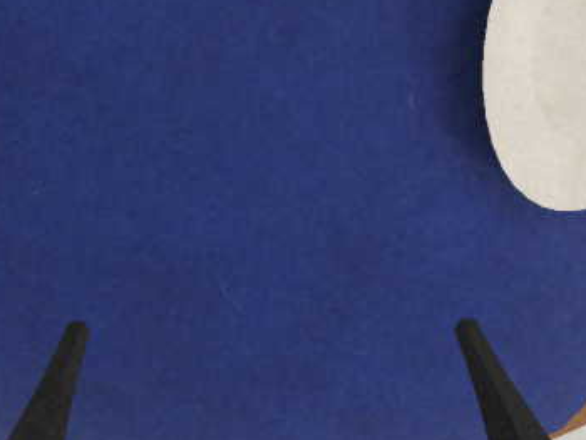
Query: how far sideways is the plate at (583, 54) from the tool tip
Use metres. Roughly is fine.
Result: 0.13 m right
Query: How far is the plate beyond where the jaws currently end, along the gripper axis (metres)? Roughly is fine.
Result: About 0.06 m
